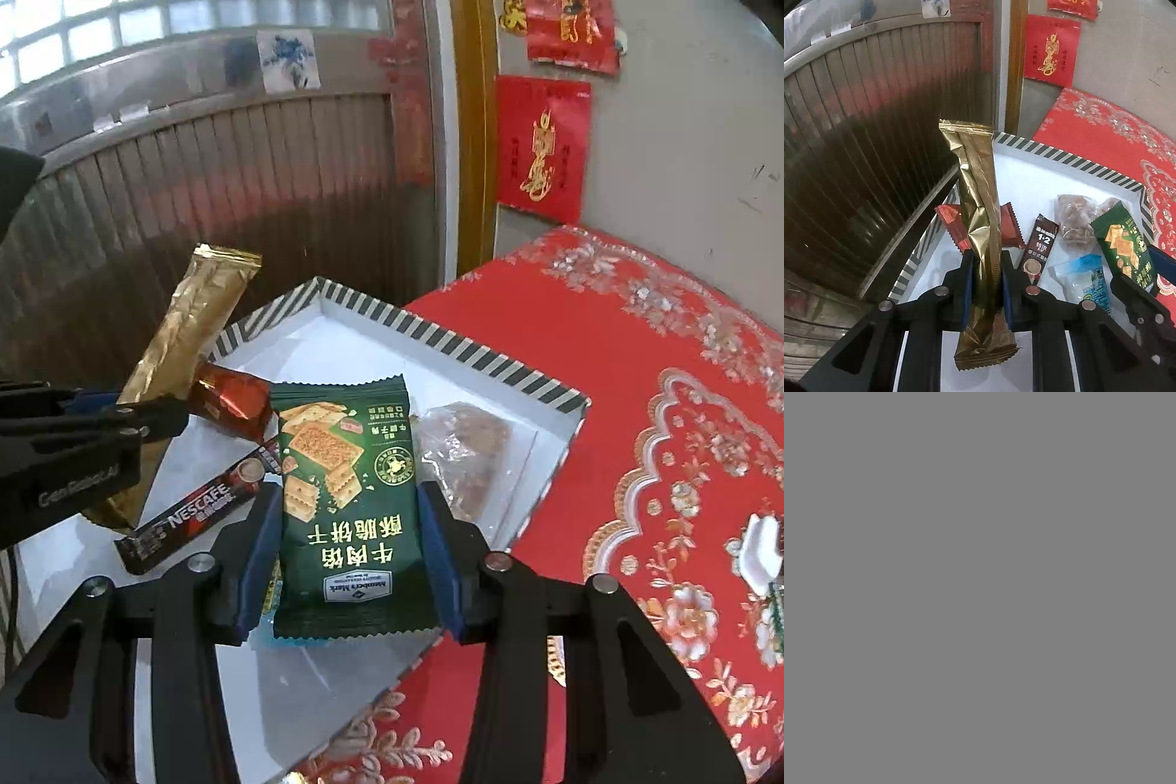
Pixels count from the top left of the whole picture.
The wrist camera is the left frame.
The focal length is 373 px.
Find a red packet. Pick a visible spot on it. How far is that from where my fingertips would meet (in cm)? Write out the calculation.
Where the fingertips would meet: at (349, 498), depth ≈ 12.9 cm
Red packet: at (234, 401), depth ≈ 21.2 cm
Ahead = object depth - fingertip depth = 21.2 - 12.9 = 8.3 cm
Right of the fingertips ≈ -6.7 cm
Down from the fingertips ≈ -3.3 cm
Distance = sqrt(ahead^2 + right^2 + down^2) = sqrt(8.3^2 + (-6.7)^2 + (-3.3)^2) = 11.2 cm
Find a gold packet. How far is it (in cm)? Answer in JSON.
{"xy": [198, 314], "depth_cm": 18.8}
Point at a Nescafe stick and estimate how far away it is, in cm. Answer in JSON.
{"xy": [198, 519], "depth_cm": 17.8}
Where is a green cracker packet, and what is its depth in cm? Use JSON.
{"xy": [343, 434], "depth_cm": 13.2}
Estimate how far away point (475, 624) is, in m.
0.061
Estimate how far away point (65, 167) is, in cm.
22.6
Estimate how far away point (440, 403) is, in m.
0.231
